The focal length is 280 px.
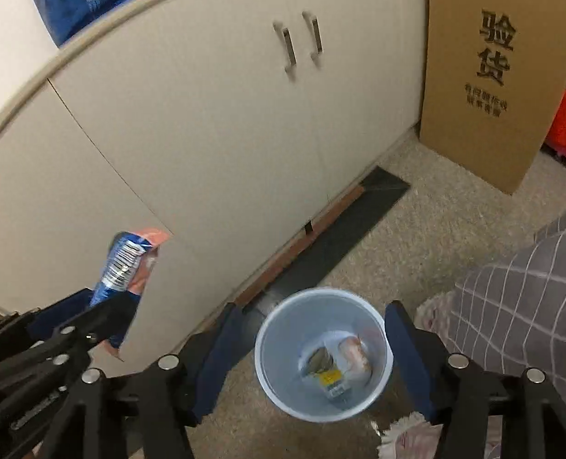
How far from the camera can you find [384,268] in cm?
81.5

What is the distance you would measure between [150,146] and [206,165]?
0.406ft

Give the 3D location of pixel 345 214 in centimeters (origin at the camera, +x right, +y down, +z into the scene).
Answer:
(21.1, -5.2, 93.6)

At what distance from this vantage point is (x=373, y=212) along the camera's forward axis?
0.92 metres

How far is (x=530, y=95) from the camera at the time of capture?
0.50 meters

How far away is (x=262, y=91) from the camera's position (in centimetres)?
48.6

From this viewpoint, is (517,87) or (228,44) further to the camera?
(517,87)

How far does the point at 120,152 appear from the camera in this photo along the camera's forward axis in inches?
15.01

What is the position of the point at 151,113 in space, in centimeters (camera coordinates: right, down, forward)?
(-20.8, -18.0, 37.9)

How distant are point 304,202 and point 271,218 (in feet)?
0.38

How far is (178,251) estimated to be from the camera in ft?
1.92

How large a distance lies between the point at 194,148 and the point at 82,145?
0.659 feet

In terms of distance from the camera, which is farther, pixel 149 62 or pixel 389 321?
pixel 149 62

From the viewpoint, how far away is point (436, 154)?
3.224 ft

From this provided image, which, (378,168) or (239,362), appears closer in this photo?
(239,362)

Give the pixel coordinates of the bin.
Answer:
(266, 364)

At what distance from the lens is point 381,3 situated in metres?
0.49

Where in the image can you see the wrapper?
[124,268]

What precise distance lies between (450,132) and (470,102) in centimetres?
17.3
